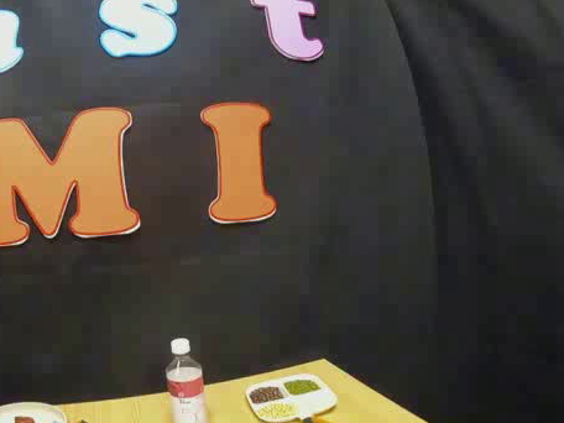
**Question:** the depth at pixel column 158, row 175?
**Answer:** 81.4 centimeters

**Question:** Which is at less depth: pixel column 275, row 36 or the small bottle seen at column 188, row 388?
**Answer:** the small bottle seen at column 188, row 388

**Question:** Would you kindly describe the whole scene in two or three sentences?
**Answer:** A light wooden-looking table stands in front of a black backdrop decorated with large colourful cut-out letters. On the table are a clear bottle with a white cap, a white divided dish holding small items in separate sections, and part of another white dish at the edge of the view.

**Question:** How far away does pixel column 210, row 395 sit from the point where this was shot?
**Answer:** 70.2 centimeters

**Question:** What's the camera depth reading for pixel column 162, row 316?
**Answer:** 80.2 centimeters

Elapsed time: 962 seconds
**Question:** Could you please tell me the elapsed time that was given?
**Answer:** 962 seconds

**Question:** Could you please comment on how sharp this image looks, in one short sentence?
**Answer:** The image is slightly soft, but the main objects are still recognisable.

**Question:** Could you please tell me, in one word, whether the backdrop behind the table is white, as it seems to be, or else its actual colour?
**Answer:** Black

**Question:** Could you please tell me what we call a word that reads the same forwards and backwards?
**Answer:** A palindrome

